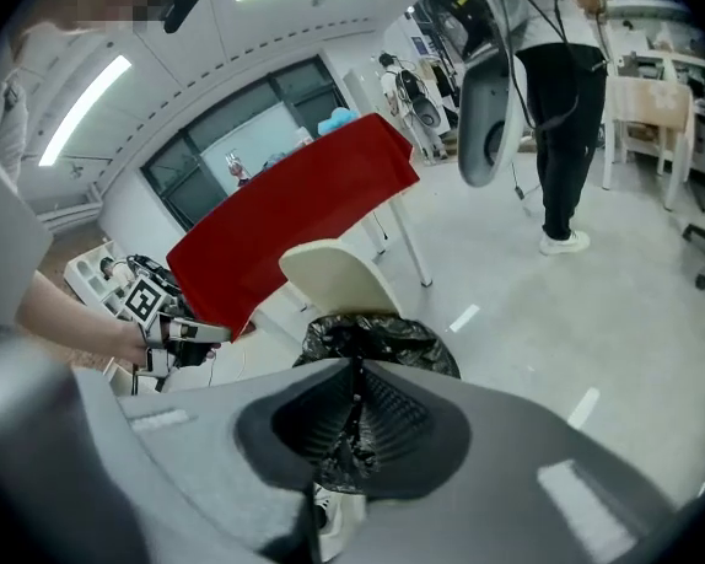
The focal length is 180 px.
Q: Depth of the spot at (254, 133) from the viewer?
A: Looks like 2.31 m.
Q: Which object has the greater depth, the spot at (439, 333) or the spot at (393, 101)?
A: It's the spot at (393, 101).
Q: distance from camera to the spot at (241, 170)?
A: Roughly 0.66 m from the viewpoint.
